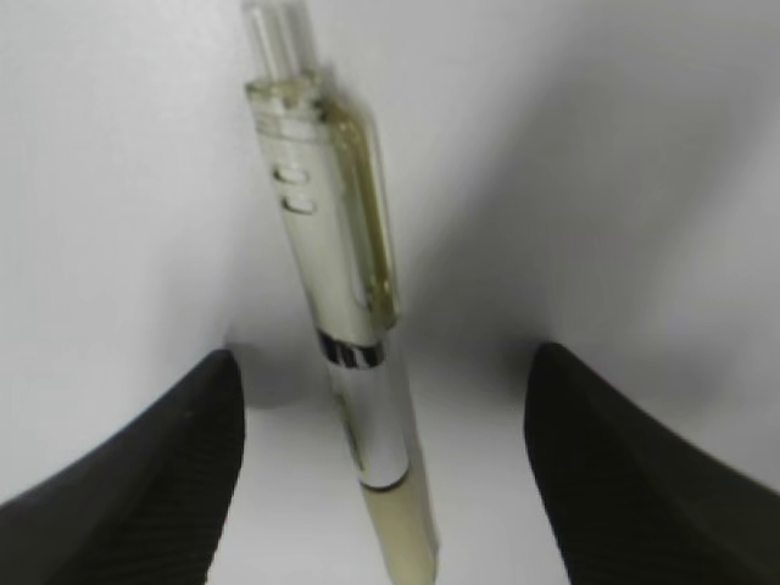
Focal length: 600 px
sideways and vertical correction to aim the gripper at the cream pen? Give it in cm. 0.7 centimetres left / 2.6 centimetres up
